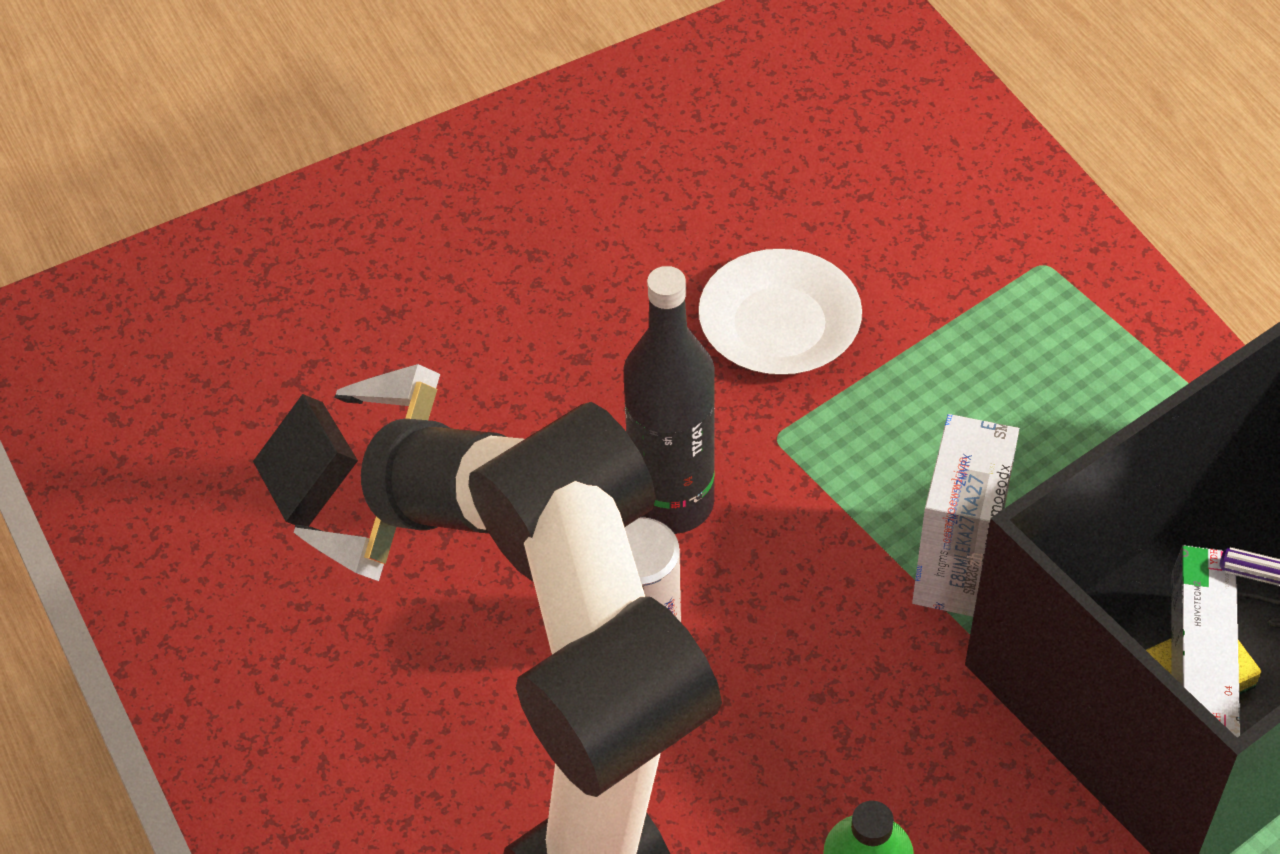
Looking at this photo, would you say the plate at 780,311 is nearer to the camera than the box at 304,461? No.
Looking at this photo, would you say pixel 1042,739 is nearer to the camera than pixel 79,200? Yes.
Quick one: depth of pixel 1120,419? Answer in a sentence. It's 6.7 feet away.
Could you estimate how far pixel 759,585 is from the camera? Answer in a sentence. I'd estimate 6.4 feet.
How far are the box at 304,461 and pixel 79,200 from each other? Tell me briefly. Around 5.4 feet, point to point.
Which one is deeper in the image, pixel 1085,509 or pixel 567,163? Tell me briefly. pixel 567,163
Is pixel 748,415 less than 10 feet out from the lens? Yes.
Distance from pixel 1085,509 to the plate at 780,311? Tell me briefly. Estimated: 1.4 feet.
